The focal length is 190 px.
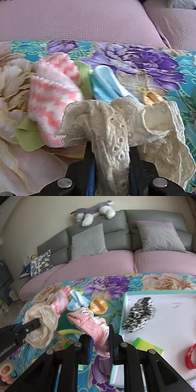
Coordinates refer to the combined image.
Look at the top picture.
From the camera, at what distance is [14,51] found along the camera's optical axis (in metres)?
0.39

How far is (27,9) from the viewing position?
0.59 meters

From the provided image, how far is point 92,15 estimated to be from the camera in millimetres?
548

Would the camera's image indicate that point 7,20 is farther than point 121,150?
Yes

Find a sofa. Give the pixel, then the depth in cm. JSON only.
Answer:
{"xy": [78, 21], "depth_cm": 52.0}

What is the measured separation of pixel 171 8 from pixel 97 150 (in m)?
0.78

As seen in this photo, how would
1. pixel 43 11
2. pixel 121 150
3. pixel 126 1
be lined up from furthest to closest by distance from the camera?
pixel 126 1, pixel 43 11, pixel 121 150

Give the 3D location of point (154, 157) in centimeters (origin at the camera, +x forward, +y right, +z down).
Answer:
(11.2, 3.5, 3.7)

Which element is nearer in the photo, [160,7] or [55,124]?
[55,124]

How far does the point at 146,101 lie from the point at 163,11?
1.937 ft

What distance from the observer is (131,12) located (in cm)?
61.4

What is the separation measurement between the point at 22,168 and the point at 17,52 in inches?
10.42

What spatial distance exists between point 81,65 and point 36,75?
71 mm

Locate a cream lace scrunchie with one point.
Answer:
(125, 127)

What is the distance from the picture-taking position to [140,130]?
0.12 meters

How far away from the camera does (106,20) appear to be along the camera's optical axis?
53.0 centimetres

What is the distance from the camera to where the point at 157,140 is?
118mm

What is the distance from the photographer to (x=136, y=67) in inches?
14.34

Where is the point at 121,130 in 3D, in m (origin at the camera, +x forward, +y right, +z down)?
(0.109, 0.013, 0.019)
